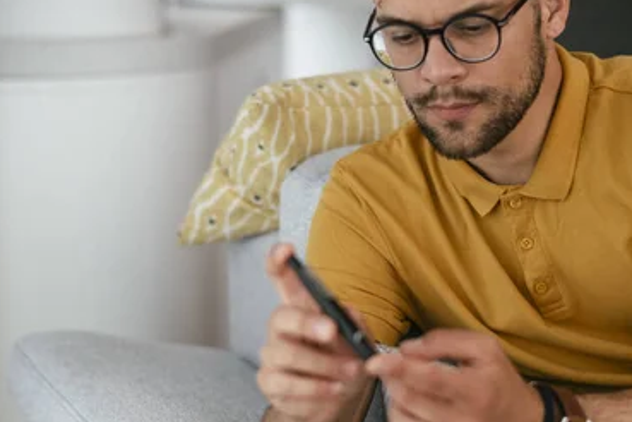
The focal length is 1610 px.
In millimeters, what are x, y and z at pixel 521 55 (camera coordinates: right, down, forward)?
(222, -167, 1734)

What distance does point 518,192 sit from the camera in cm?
177

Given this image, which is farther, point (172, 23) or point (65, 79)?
point (172, 23)

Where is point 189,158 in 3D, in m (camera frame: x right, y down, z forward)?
(-0.22, -0.09, 2.79)

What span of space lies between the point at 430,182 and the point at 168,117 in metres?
0.98

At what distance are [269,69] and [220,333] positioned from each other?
0.98 metres

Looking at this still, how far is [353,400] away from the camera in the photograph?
5.22 feet

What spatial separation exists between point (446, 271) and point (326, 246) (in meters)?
0.14

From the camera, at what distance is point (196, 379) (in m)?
2.10

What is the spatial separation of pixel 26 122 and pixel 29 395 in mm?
636

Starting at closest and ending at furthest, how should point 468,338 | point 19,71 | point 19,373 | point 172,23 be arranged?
point 468,338
point 19,373
point 19,71
point 172,23

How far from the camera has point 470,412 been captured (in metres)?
1.44

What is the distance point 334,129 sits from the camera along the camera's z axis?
7.15 ft

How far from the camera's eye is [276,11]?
13.8 feet

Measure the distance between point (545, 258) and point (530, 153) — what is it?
0.13 m

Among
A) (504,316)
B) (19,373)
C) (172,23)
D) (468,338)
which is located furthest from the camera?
(172,23)

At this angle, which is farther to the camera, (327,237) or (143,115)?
(143,115)

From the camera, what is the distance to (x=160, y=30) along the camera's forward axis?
289 centimetres

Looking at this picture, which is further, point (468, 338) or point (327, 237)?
point (327, 237)

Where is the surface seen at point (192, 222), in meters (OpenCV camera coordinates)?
(-0.17, 0.02, 2.23)

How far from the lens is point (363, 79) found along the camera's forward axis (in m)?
2.26

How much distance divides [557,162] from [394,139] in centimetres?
21

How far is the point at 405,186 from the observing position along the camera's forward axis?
1.83 meters
